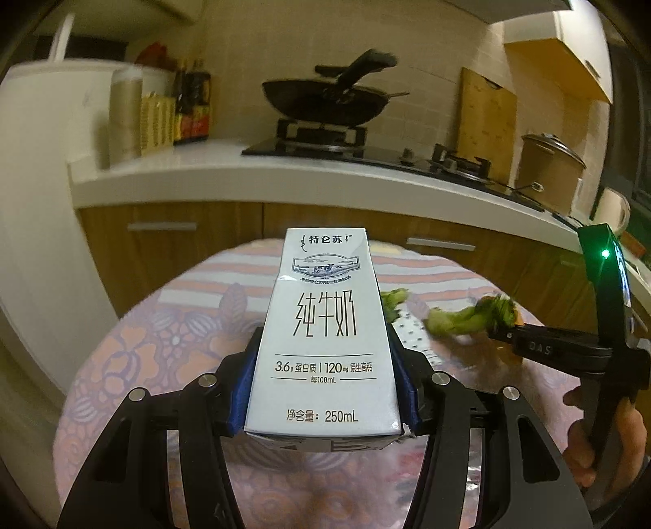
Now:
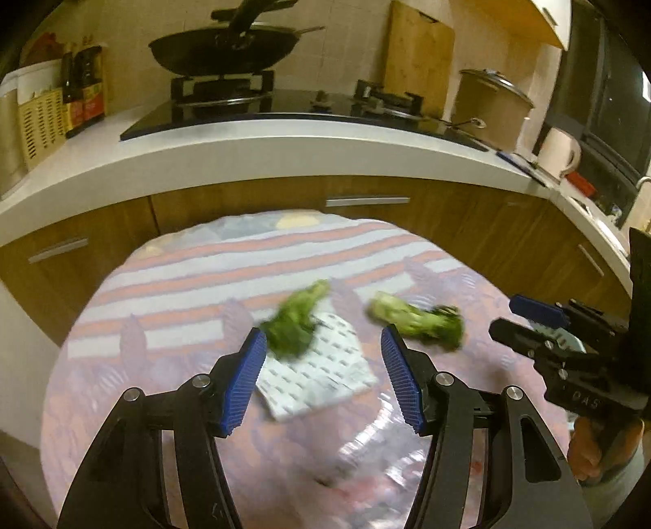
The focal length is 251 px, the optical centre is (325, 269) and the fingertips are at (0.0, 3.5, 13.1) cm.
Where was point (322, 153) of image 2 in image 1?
[409, 197]
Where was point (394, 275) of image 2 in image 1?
[459, 299]
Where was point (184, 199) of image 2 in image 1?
[292, 214]
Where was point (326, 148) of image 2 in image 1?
[410, 191]
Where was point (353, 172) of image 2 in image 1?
[431, 216]
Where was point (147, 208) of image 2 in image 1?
[259, 214]
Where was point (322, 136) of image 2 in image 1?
[410, 183]
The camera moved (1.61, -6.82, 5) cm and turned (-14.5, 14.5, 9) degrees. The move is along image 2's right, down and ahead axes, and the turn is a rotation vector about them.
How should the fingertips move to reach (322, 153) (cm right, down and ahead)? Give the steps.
Same point in image 1: (409, 197)
Lens distortion: small
Without the rotation = (409, 197) rotated by (14.5, -14.5, -9) degrees = (330, 118)
Disparity in y = 118 - 153 = -35 px
Pixels from centre = 118 - 269 = -151 px
Depth = (focal length * move down - pixels from centre * move ahead) / disparity = (251 * (-6.82) - (-151) * 5) / (-35) = (-1711.82 - (-755)) / (-35) = -956.82 / (-35) = 27.3 cm
Right of the camera ~ -0.4 cm
Down from the camera ~ -13.7 cm
From the fingertips = (right, down, depth) - fingertips = (-0.4, -13.7, 27.3) - (0.0, 3.5, 13.1) = (-0.4, -17.2, 14.2) cm
Between the fingers? no
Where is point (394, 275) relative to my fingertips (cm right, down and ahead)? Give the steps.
Same point in image 1: (459, 299)
Lens distortion: significant, but it mostly cancels in the depth
Without the rotation = (459, 299) rotated by (14.5, -14.5, -9) degrees = (385, 220)
Disparity in y = 220 - 275 = -55 px
Pixels from centre = 220 - 269 = -49 px
Depth = (focal length * move down - pixels from centre * move ahead) / disparity = (251 * (-6.82) - (-49) * 5) / (-55) = (-1711.82 - (-245)) / (-55) = -1466.82 / (-55) = 26.7 cm
Right of the camera ~ 7.6 cm
Down from the camera ~ 0.6 cm
From the fingertips = (right, down, depth) - fingertips = (7.6, 0.6, 26.7) - (0.0, 3.5, 13.1) = (7.6, -2.9, 13.6) cm
Between the fingers? no
